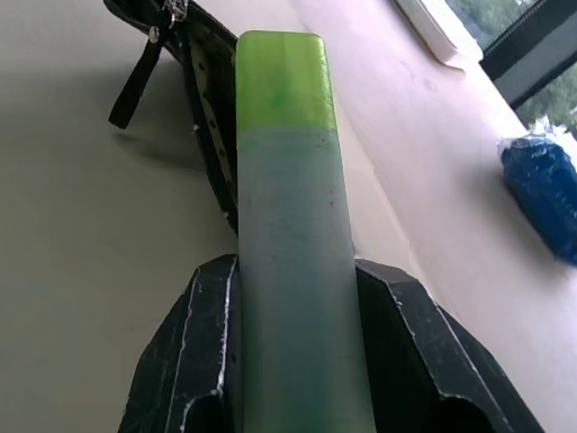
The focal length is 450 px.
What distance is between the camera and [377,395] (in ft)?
0.254

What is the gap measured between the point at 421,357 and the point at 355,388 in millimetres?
21

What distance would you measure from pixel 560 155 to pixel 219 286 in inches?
17.12

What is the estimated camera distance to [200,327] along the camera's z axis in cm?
6.7

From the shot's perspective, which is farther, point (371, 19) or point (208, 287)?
point (371, 19)

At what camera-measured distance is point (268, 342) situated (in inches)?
3.17

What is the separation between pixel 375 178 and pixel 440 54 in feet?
1.053

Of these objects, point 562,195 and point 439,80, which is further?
point 439,80

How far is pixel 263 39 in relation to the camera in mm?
113

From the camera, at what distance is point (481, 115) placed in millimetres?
559

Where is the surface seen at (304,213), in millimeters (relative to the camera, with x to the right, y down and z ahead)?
(3, -1, 93)

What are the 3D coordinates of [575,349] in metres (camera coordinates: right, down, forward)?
(0.231, 0.107, 0.367)

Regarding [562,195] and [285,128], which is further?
[562,195]

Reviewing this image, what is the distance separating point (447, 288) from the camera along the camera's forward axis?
0.310m

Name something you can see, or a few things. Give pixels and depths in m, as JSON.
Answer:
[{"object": "highlighter", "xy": [288, 235], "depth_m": 0.091}]

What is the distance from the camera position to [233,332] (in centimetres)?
7.1

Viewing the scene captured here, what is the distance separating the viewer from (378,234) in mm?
302

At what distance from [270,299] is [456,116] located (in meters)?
0.483
